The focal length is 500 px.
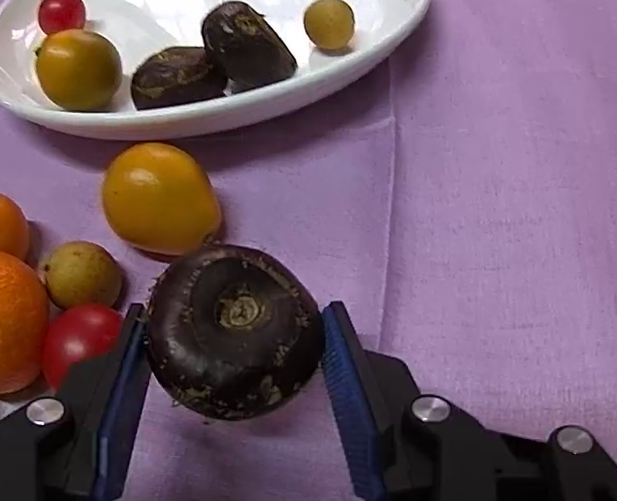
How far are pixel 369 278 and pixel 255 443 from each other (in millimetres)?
63

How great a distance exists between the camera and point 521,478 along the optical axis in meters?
0.073

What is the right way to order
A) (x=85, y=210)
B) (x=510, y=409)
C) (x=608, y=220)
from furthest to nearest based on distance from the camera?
1. (x=85, y=210)
2. (x=608, y=220)
3. (x=510, y=409)

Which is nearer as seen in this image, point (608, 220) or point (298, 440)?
point (298, 440)

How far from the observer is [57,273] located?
5.55 inches

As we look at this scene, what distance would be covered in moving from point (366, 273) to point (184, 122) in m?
0.082

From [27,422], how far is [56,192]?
0.481 ft

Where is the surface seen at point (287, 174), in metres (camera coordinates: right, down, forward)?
(-0.008, -0.029, 0.190)

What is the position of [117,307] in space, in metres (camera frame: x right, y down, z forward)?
(-0.064, 0.021, 0.159)

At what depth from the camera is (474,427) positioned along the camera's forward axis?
0.079 meters

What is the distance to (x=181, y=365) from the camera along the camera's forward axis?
0.103 m

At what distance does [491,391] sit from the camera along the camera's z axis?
0.135m

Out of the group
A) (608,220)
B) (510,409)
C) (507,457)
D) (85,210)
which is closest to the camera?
(507,457)

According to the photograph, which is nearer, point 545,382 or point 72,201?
point 545,382

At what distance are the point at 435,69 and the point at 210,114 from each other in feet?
0.370

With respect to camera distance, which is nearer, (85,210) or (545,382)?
(545,382)

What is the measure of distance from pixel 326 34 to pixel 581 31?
0.481 feet

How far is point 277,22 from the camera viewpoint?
0.248 m

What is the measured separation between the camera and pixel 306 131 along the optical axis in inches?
7.98

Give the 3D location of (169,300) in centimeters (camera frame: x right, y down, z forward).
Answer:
(-3.1, 1.2, 11.0)

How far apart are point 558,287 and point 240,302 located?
105mm

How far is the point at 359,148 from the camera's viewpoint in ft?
0.635

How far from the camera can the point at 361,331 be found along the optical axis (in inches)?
5.90
